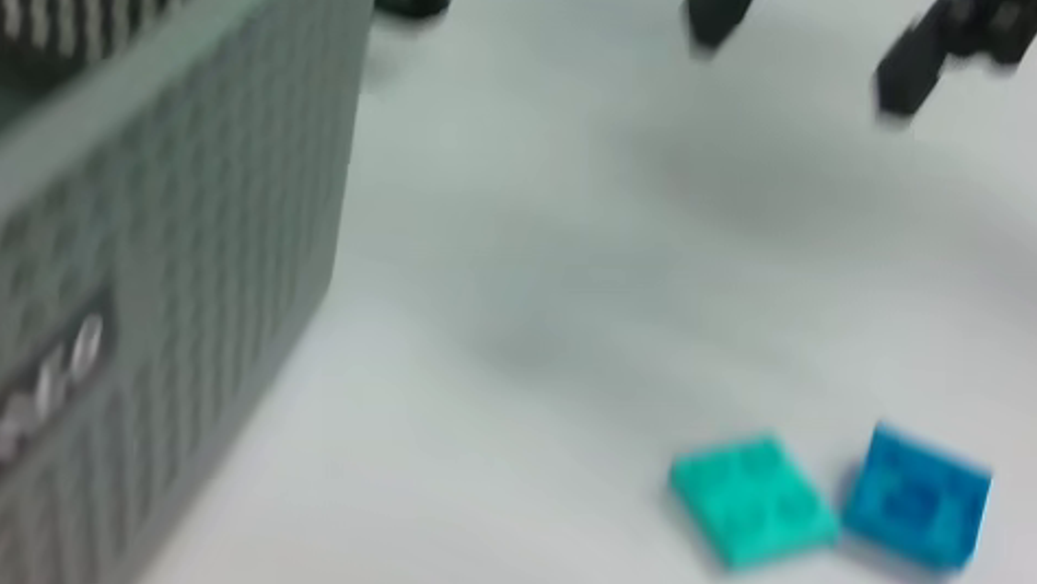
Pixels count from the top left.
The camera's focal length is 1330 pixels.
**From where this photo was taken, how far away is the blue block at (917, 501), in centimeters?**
35 centimeters

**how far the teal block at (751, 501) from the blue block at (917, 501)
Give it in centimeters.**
4 centimeters

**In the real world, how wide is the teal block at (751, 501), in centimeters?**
3 centimeters

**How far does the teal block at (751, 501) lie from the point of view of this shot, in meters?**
0.34 meters

